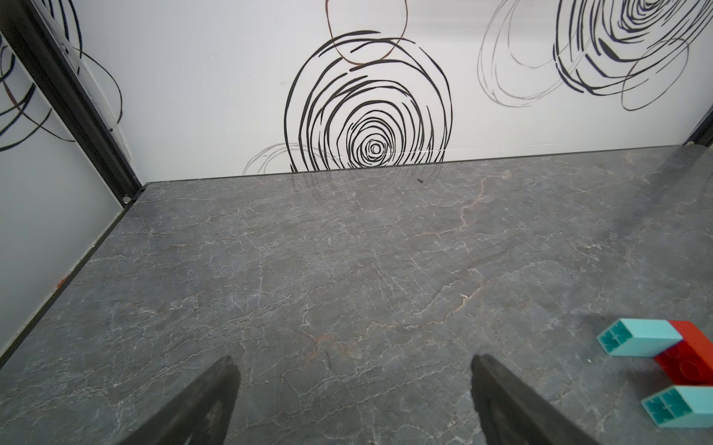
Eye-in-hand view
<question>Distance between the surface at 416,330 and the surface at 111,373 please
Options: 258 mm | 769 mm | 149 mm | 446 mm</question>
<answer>258 mm</answer>
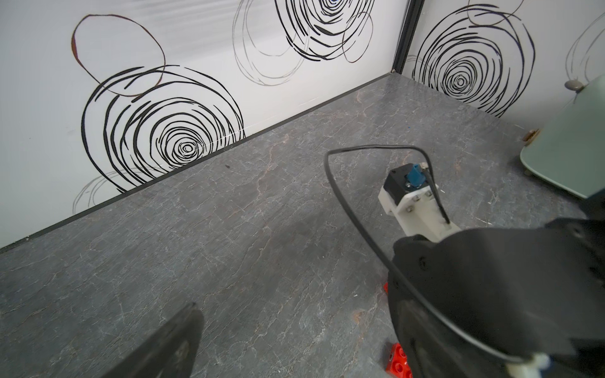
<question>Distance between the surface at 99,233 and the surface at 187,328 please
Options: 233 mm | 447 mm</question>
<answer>447 mm</answer>
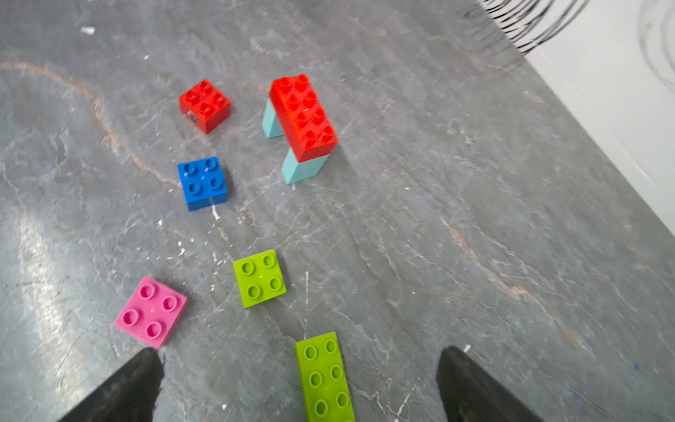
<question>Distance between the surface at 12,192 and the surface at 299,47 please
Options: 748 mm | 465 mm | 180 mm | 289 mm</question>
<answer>289 mm</answer>
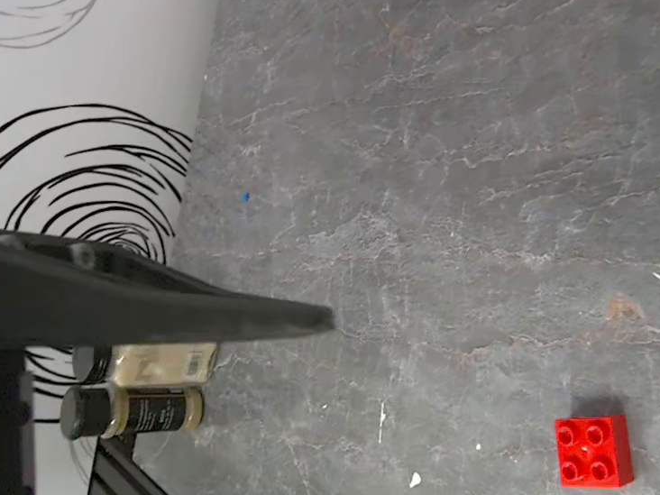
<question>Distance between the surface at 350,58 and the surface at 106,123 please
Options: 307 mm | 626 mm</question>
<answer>307 mm</answer>
